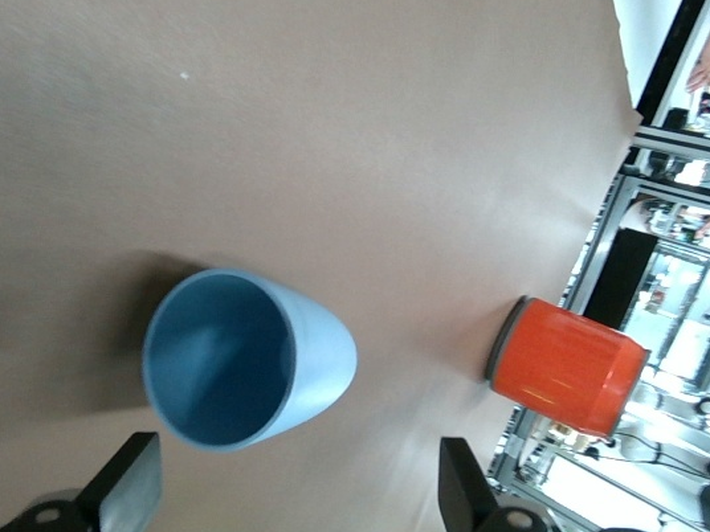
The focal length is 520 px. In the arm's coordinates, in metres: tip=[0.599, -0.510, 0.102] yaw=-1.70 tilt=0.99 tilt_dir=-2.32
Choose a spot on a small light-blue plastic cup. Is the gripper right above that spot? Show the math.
Small light-blue plastic cup: at (247, 357)
Going straight down, the gripper lands at: (108, 332)
Gap right in the picture: about 0.063 m
Gap up in the picture: about -0.055 m
Picture right, in the arm's axes = (cos(yaw), sin(yaw)) = (cos(-1.70), sin(-1.70)) = (-0.129, -0.992)
Picture up, in the arm's axes = (-sin(yaw), cos(yaw)) = (0.992, -0.129)
Move = gap right * picture right + gap up * picture up = 0.063 * (-0.129, -0.992) + (-0.055) * (0.992, -0.129) = (-0.063, -0.055) m
Goal = tip + move = (0.599, -0.510) + (-0.063, -0.055) = (0.536, -0.565) m
Length of the move = sqrt((-0.063)^2 + (-0.055)^2) = 0.084 m
Lined up (within 0.02 m)? 0.084 >= 0.02, so no
